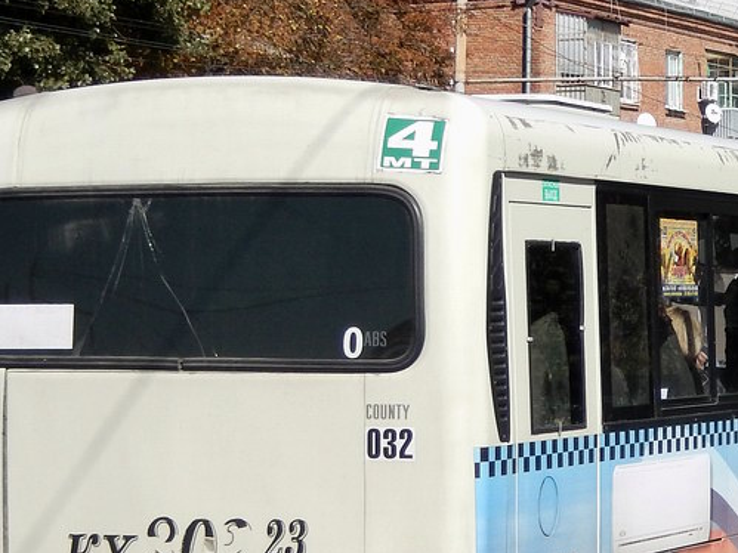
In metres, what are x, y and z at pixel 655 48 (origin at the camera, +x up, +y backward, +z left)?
(6.29, -55.32, -7.90)

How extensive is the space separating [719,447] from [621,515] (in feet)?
3.54

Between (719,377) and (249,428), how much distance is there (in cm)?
261

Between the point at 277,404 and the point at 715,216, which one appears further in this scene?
the point at 715,216

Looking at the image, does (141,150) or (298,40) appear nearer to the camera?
(141,150)

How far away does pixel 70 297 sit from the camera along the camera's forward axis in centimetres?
726

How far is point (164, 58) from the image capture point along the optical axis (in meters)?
35.0

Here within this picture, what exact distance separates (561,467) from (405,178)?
1207 mm

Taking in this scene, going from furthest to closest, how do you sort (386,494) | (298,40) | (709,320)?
(298,40) → (709,320) → (386,494)

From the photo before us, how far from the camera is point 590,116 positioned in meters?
8.19

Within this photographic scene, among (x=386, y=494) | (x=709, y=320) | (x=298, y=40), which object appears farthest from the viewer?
(x=298, y=40)

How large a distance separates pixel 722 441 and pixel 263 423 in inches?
101

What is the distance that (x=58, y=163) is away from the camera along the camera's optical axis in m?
7.33

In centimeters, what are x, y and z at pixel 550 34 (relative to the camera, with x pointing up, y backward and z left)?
(608, -5058, -457)

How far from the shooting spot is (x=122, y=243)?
720 cm

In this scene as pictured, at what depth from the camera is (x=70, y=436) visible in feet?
23.4

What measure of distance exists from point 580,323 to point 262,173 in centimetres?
135

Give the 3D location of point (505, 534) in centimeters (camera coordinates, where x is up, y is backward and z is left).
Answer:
(-87, -676, -46)

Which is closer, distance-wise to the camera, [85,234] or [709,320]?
[85,234]

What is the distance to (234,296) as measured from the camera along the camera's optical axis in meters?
7.00

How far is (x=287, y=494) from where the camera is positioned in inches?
267

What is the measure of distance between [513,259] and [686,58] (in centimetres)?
5049

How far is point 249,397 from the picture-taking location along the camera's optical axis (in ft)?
22.6
